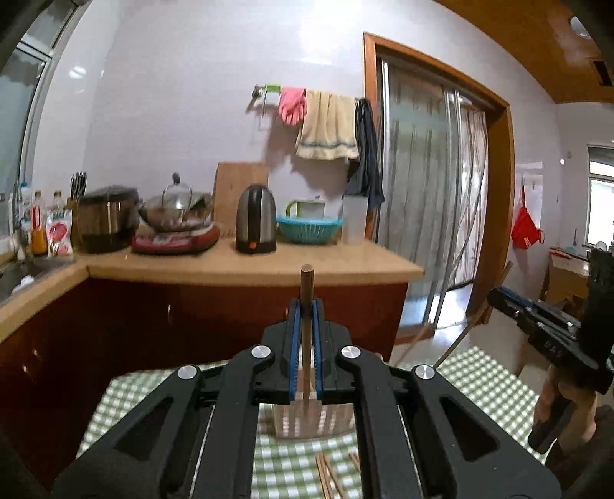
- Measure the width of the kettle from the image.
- 136 mm
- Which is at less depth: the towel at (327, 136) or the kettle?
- the kettle
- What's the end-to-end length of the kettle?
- 224 mm
